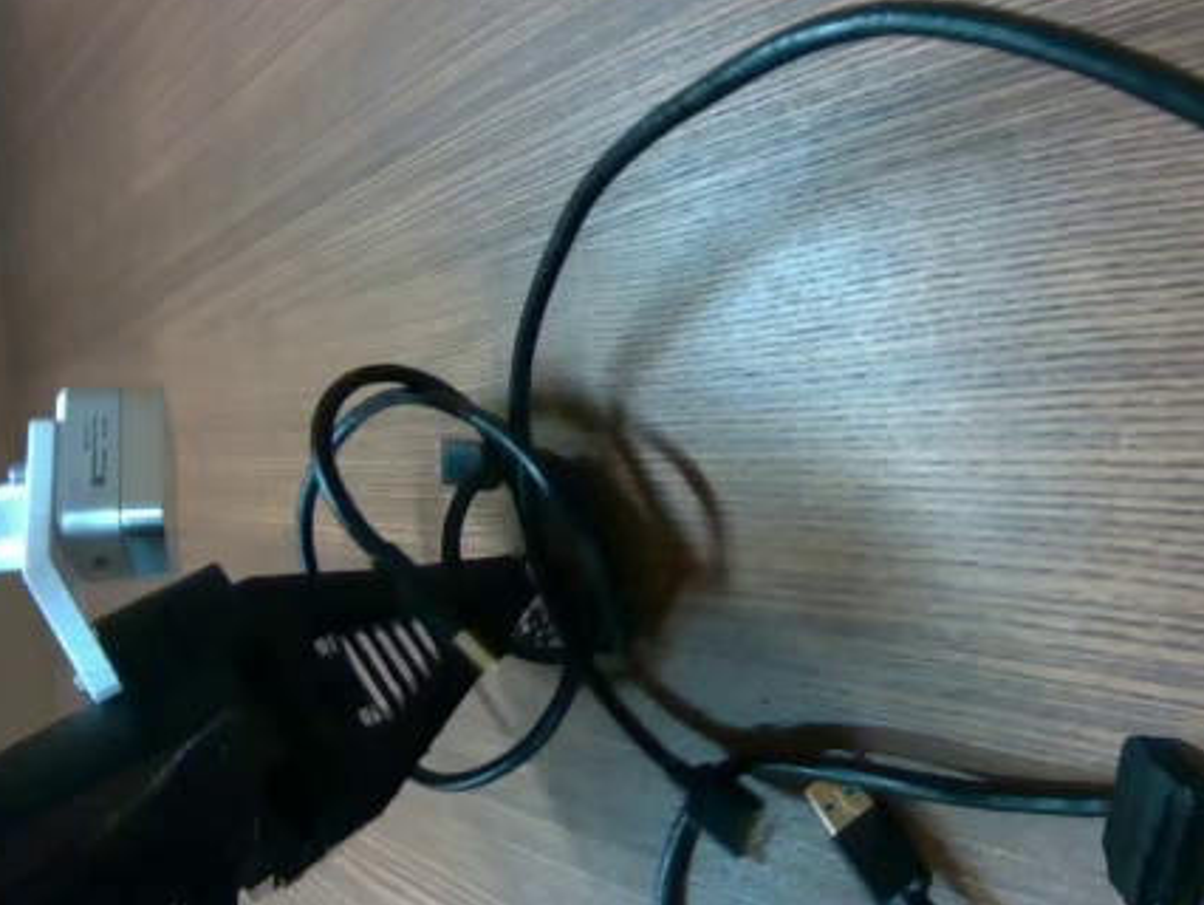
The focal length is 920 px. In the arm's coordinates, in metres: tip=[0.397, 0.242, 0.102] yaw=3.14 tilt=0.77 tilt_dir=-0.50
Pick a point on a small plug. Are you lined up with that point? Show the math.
Small plug: pixel (871, 841)
Spot straight below the gripper: (1066, 582)
Gap right in the image ≈ -0.039 m
Gap up in the image ≈ -0.065 m
Image right, in the arm's axes = (cos(yaw), sin(yaw)) = (cos(3.14), sin(3.14)) = (-1.000, 0.002)
Image up, in the arm's axes = (-sin(yaw), cos(yaw)) = (-0.002, -1.000)
Move = gap right × image right + gap up × image up = -0.039 × (-1.000, 0.002) + (-0.065) × (-0.002, -1.000) = (0.039, 0.065) m
Target = tip + move = (0.397, 0.242) + (0.039, 0.065) = (0.436, 0.307) m
Length of the move = √(0.039² + 0.065²) = 0.076 m
Lined up (within 0.02 m)? 0.076 ≥ 0.02, so no
